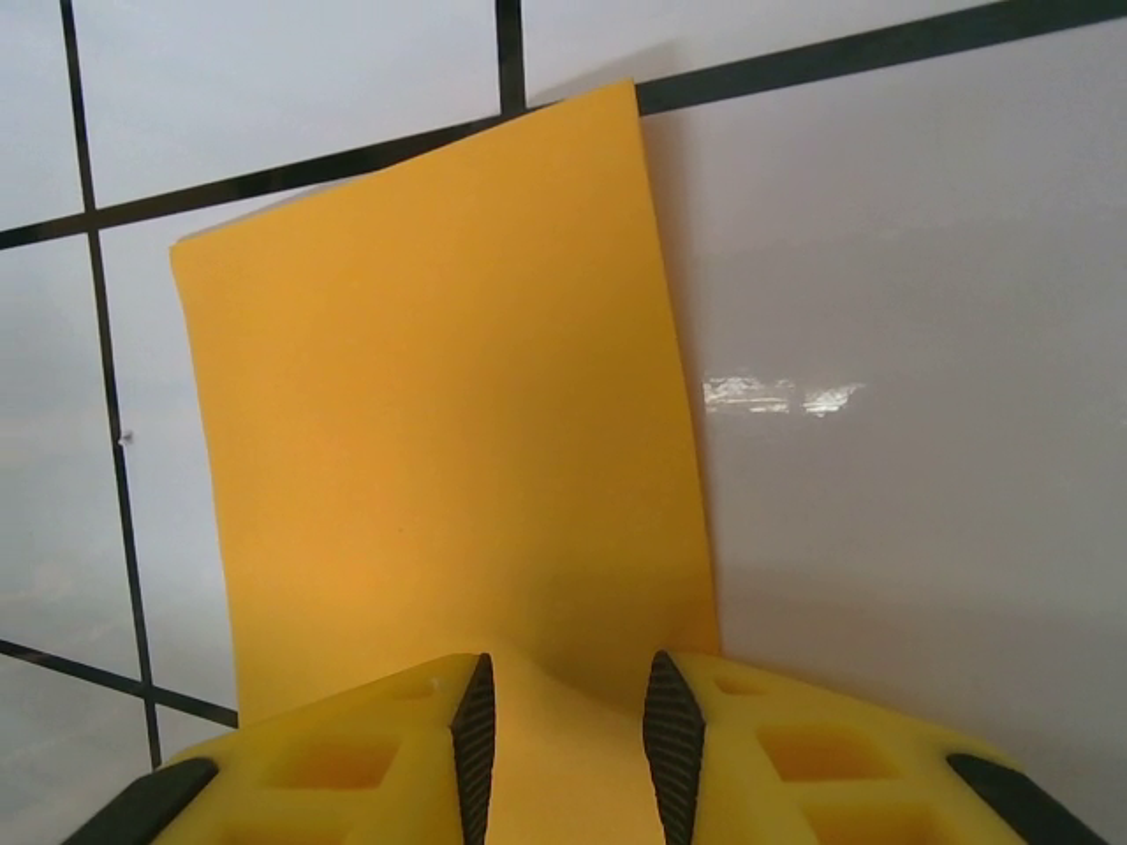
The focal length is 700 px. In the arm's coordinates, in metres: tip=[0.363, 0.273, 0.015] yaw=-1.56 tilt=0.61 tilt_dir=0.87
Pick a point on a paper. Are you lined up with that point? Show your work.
Paper: at (441, 423)
Going straight down, the gripper lands at: (591, 674)
Error right in the image ~ -0.024 m
Error up in the image ~ 0.035 m
Image right, in the arm's axes = (cos(yaw), sin(yaw)) = (cos(-1.56), sin(-1.56)) = (0.011, -1.000)
Image up, in the arm's axes = (-sin(yaw), cos(yaw)) = (1.000, 0.011)
Move = error right * image right + error up * image up = -0.024 * (0.011, -1.000) + 0.035 * (1.000, 0.011) = (0.035, 0.024) m
Goal = tip + move = (0.363, 0.273) + (0.035, 0.024) = (0.398, 0.297) m
Distance to move = sqrt(0.035**2 + 0.024**2) = 0.042 m
Lined up (within 0.02 m)? 0.042 >= 0.02, so no
